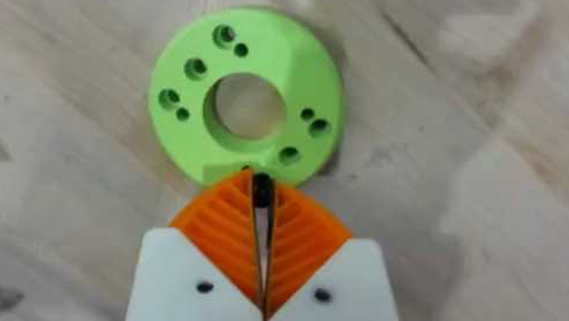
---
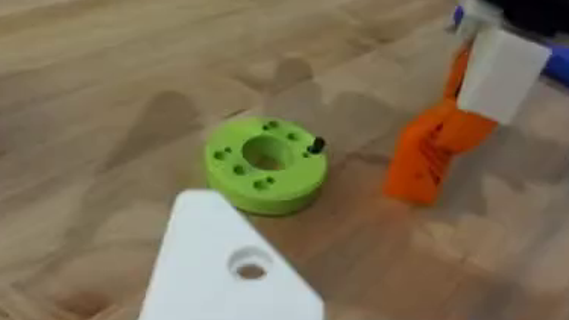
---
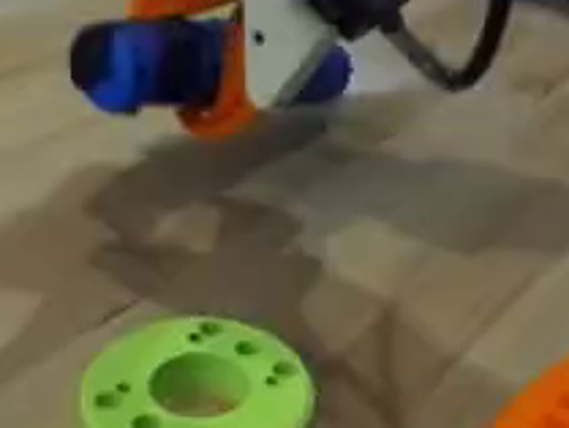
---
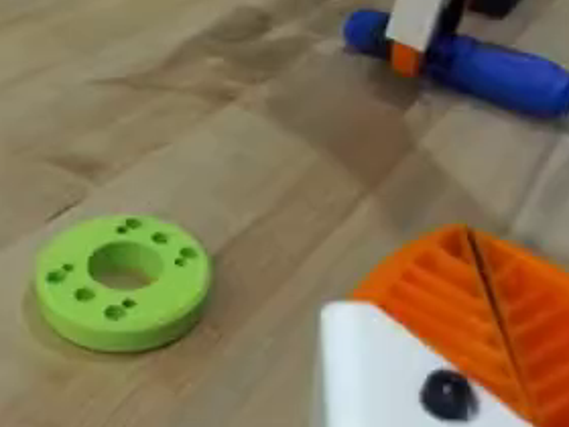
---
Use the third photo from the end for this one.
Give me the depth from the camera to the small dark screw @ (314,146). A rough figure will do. 16 in.
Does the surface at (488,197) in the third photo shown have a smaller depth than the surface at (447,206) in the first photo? No.
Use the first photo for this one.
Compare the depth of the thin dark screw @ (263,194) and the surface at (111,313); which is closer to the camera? The thin dark screw @ (263,194).
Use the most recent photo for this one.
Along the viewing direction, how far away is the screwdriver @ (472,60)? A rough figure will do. 24 in.
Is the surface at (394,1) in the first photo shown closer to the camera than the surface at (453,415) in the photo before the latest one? Yes.
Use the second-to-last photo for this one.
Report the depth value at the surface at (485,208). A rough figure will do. 22 in.
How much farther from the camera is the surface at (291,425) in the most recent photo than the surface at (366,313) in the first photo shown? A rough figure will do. 8 in.
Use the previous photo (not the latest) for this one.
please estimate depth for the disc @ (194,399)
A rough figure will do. 16 in.
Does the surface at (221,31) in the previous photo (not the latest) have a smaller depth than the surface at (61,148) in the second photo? No.
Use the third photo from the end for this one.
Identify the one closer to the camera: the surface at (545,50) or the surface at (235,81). The surface at (545,50).
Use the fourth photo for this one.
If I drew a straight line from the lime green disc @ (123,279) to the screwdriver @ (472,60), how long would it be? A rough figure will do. 14 in.
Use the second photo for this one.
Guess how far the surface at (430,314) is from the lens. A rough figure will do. 13 in.
